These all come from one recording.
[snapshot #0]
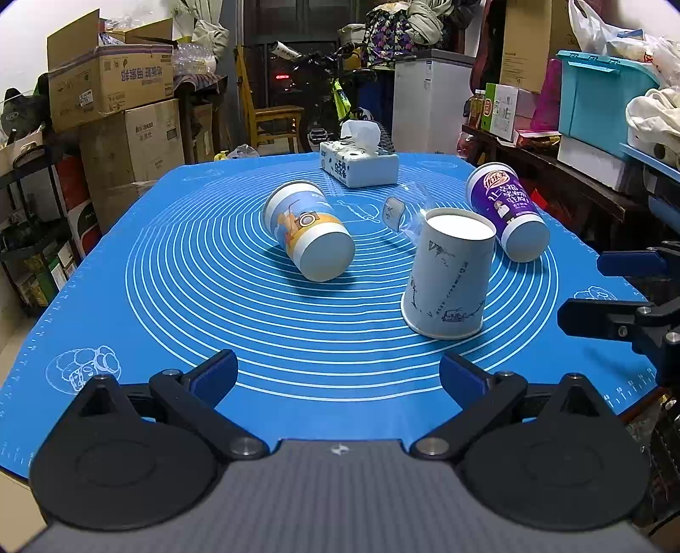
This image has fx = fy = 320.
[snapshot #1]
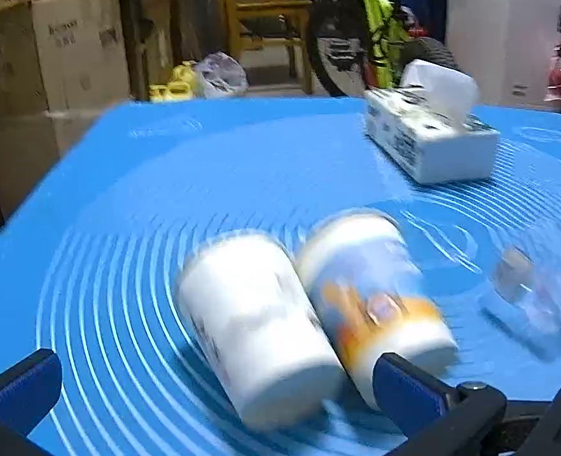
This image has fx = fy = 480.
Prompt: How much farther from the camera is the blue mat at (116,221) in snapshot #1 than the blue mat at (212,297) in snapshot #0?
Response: 11.7 cm

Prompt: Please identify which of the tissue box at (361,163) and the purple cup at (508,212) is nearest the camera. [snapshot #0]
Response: the purple cup

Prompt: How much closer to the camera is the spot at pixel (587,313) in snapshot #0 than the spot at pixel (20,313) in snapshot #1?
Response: 15.7 cm

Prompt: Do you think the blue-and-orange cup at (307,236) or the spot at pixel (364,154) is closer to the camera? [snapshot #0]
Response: the blue-and-orange cup at (307,236)

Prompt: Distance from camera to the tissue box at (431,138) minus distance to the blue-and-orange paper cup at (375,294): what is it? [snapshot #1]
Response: ~17.7 cm

